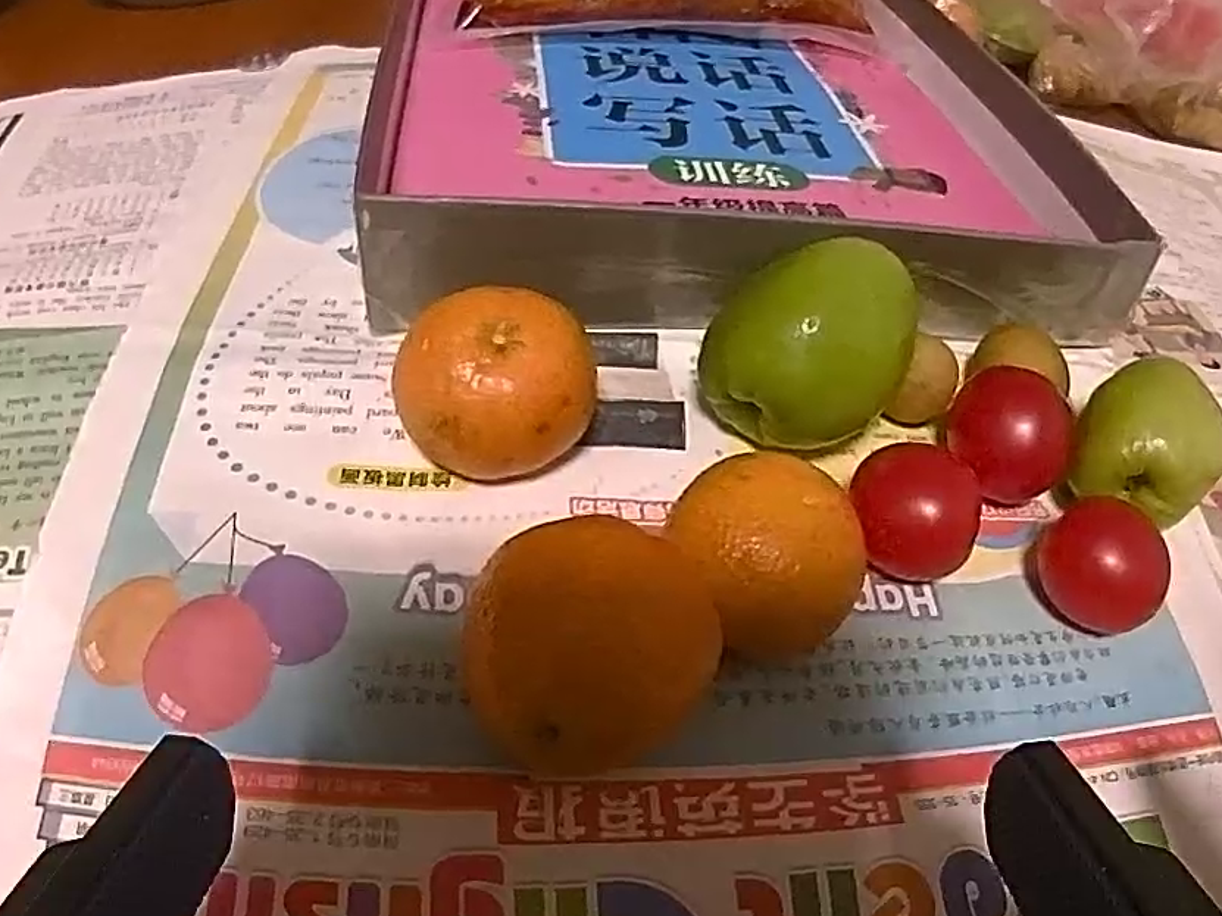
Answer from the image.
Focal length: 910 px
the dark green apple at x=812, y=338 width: 1.6 in.
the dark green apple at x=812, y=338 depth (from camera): 7.2 in.
